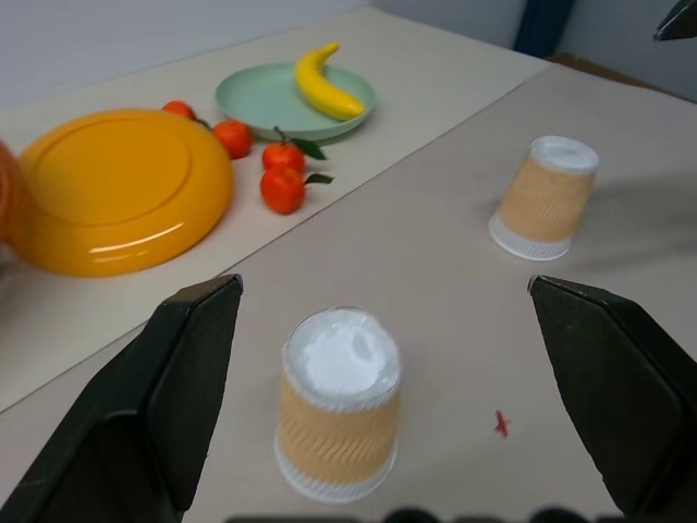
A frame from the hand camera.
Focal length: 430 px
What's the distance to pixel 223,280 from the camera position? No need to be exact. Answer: Around 10cm
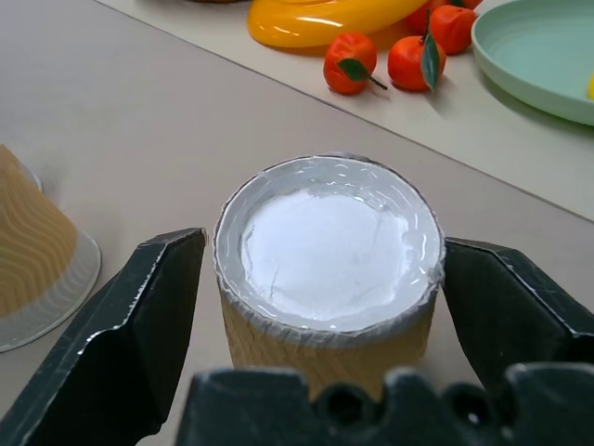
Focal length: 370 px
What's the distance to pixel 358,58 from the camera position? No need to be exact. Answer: Around 26cm
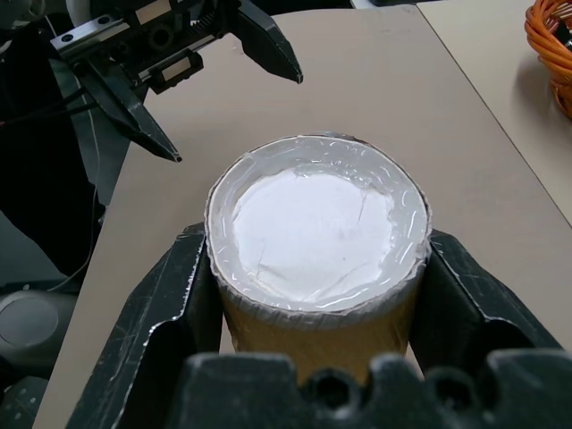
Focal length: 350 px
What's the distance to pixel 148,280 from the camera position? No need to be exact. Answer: Around 7cm
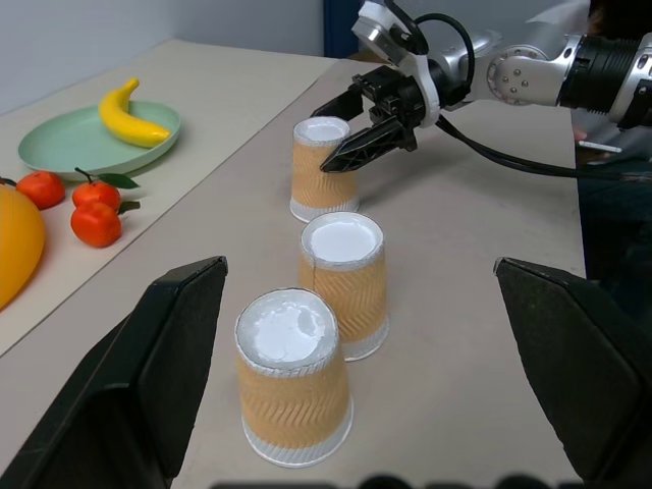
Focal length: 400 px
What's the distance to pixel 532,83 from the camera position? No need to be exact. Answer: Around 33cm
